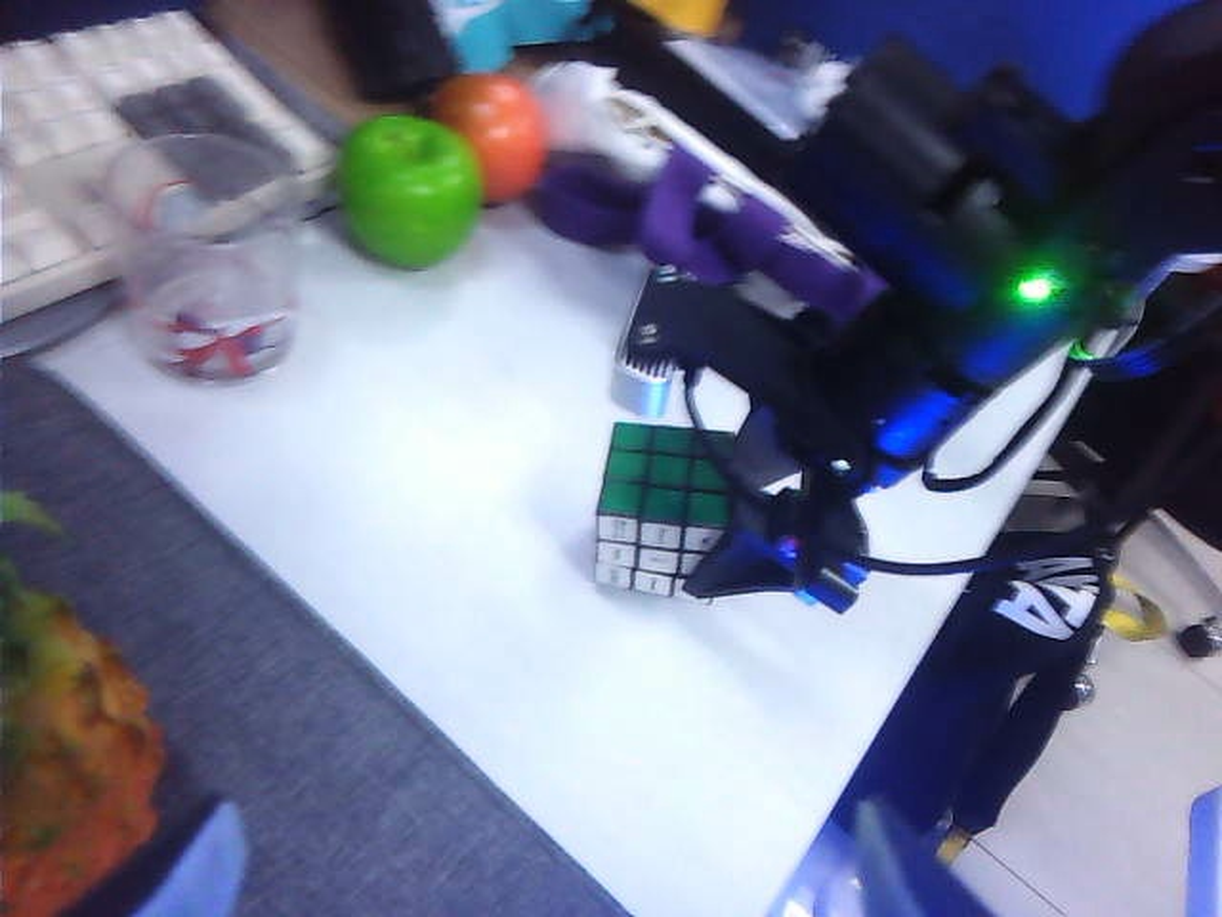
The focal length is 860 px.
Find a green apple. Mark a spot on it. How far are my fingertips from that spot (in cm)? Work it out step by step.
Where the fingertips would meet: pixel (542, 808), depth ≈ 9.5 cm
Green apple: pixel (407, 188), depth ≈ 46.4 cm
Ahead = object depth - fingertip depth = 46.4 - 9.5 = 36.9 cm
Right of the fingertips ≈ -10.8 cm
Down from the fingertips ≈ -18.4 cm
Total distance = √(ahead² + right² + down²) = √(36.9² + (-10.8)² + (-18.4)²) = 42.6 cm
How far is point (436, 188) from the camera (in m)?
0.471
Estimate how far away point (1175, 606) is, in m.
1.661
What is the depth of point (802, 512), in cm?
32.3
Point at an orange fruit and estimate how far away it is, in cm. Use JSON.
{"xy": [501, 132], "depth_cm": 52.3}
